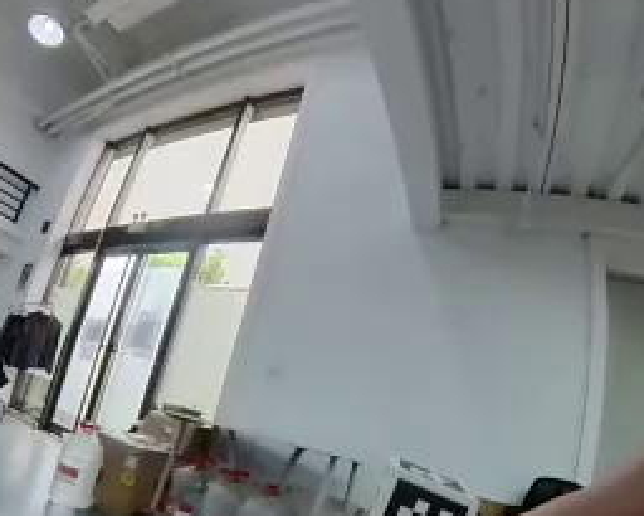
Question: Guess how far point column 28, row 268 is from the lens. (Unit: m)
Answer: 4.02 m

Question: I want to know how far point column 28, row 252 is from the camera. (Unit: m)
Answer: 4.17 m

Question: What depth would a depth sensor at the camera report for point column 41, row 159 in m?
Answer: 4.90 m

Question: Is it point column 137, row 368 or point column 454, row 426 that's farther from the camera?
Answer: point column 137, row 368

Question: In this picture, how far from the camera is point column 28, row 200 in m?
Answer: 4.72 m

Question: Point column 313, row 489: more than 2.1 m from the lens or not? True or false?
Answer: false

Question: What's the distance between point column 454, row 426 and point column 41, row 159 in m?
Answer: 6.20 m

